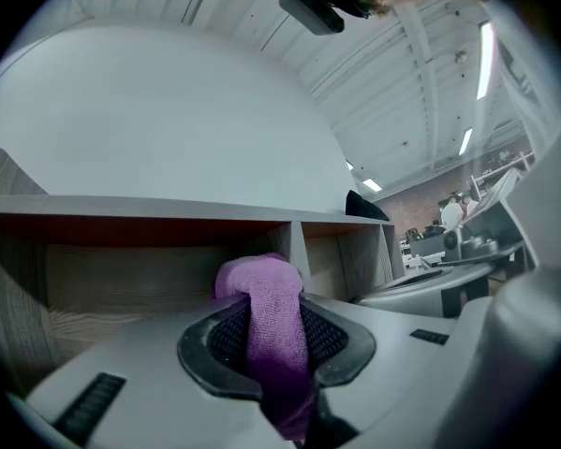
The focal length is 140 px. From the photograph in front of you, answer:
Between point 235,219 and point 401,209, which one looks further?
point 401,209

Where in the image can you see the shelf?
(134,272)

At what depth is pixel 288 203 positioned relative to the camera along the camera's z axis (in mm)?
336

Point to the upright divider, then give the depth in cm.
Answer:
[298,250], 12.0 cm

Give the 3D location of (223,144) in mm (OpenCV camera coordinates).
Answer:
(-123, -174, 267)

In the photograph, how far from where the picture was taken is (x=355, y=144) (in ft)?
6.90

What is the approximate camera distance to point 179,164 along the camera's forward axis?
0.20m

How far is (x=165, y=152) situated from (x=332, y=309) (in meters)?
0.31

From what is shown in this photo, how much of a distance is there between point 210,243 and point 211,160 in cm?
17.0

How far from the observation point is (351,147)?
2.17 m

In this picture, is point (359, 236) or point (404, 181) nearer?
point (359, 236)

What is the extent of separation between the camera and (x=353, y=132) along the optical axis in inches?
71.25

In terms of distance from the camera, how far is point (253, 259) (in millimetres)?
105

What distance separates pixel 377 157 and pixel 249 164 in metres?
3.31

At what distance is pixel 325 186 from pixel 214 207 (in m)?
0.46

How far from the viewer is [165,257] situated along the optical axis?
0.15 metres

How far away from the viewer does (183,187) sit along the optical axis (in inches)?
7.80

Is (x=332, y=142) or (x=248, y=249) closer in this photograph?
(x=248, y=249)

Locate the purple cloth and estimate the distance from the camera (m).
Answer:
[268,305], 0.082 m

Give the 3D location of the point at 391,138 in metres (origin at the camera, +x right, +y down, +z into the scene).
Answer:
(1.974, -1.502, 1.915)
